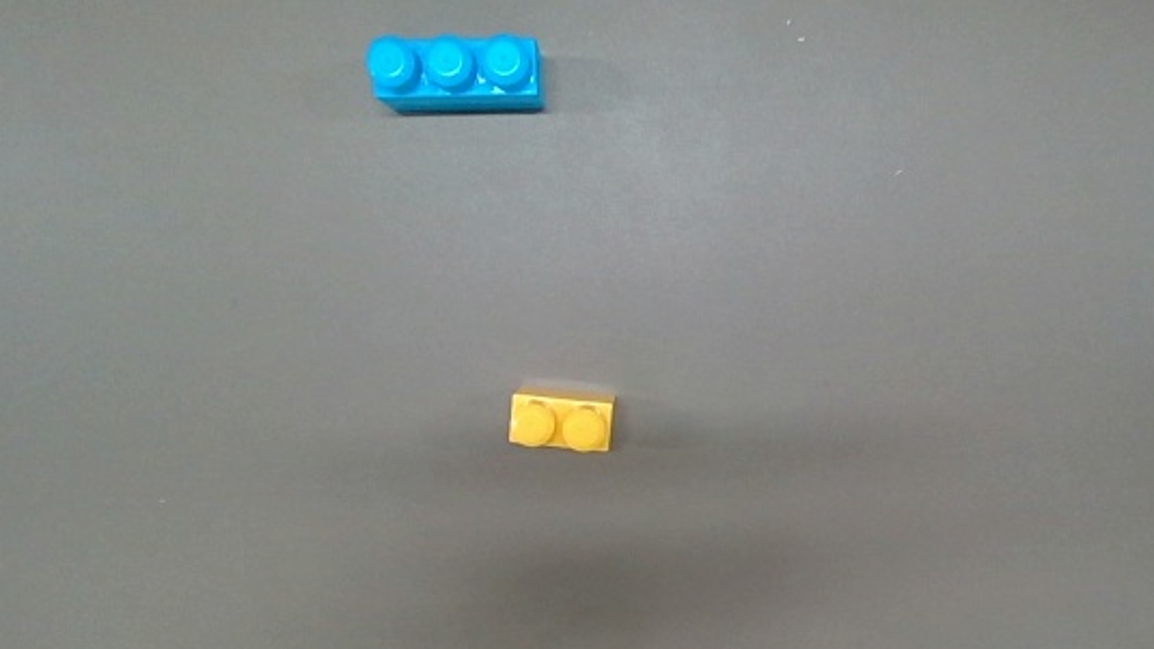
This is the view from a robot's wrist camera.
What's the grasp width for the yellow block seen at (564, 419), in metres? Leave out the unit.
0.03
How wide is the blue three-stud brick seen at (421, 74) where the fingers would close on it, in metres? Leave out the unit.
0.04
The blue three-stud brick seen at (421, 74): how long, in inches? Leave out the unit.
4
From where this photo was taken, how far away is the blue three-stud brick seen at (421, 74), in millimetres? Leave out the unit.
474
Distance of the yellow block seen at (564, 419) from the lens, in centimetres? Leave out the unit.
52
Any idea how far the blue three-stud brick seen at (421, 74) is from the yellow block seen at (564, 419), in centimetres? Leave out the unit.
21
